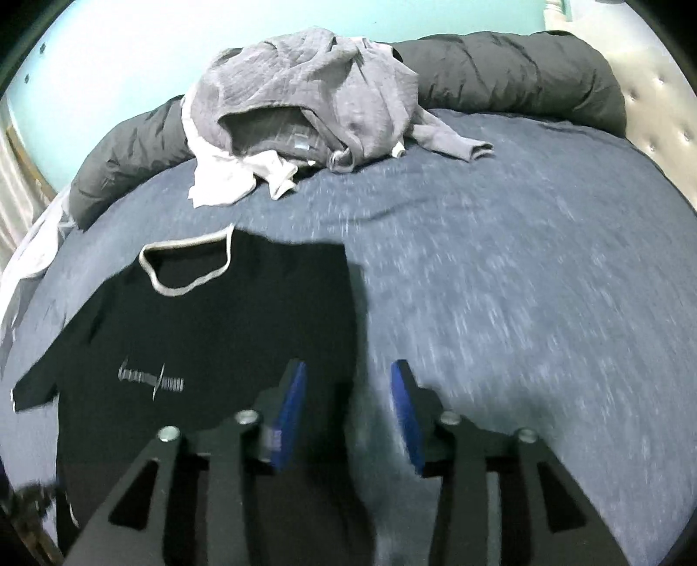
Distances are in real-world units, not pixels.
Distance (the spot at pixel x=319, y=311, the spot at pixel x=212, y=326)	0.107 meters
the spot at pixel x=417, y=507 distance from viewpoint	0.125 meters
measured depth of the spot at pixel x=553, y=194	0.254 meters
closer: the spot at pixel x=245, y=94 or the spot at pixel x=319, y=311	The spot at pixel x=319, y=311
Euclidean the spot at pixel x=245, y=94–the spot at pixel x=417, y=507	0.487 meters
the spot at pixel x=363, y=336 range from camera	0.201 meters
the spot at pixel x=541, y=407 camera depth	0.139 meters
the spot at pixel x=212, y=326 z distance from camera	0.222 meters
